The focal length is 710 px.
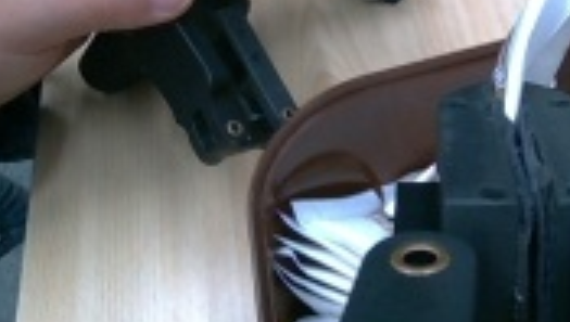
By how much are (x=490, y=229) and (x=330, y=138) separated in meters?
0.16

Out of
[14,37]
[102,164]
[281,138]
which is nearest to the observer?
[281,138]

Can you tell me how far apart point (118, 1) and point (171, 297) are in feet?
0.36

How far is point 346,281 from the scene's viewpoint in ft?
0.69

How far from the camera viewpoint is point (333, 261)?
0.22m

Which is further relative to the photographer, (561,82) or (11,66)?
(11,66)

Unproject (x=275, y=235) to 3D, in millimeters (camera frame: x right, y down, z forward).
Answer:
(-2, 22, 218)

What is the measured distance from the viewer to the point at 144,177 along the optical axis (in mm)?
311

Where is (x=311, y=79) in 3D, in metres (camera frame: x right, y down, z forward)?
(0.012, -0.036, 0.318)

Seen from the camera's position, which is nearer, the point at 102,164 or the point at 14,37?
the point at 14,37

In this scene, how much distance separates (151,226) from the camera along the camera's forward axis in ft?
0.98

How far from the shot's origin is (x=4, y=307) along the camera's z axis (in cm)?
116.2

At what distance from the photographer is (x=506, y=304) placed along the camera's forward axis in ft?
0.25

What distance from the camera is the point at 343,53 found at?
321 mm

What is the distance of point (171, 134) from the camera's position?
32.1cm

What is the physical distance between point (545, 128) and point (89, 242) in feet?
0.79

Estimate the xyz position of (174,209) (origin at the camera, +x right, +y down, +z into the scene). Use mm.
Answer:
(-42, 19, 298)

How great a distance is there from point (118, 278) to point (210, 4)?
0.359ft

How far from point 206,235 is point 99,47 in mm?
89

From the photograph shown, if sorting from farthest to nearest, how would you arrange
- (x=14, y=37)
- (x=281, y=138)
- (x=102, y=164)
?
(x=102, y=164) → (x=14, y=37) → (x=281, y=138)

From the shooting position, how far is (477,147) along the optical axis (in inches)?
3.37

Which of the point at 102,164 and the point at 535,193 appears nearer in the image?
the point at 535,193

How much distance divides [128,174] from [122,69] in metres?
0.04
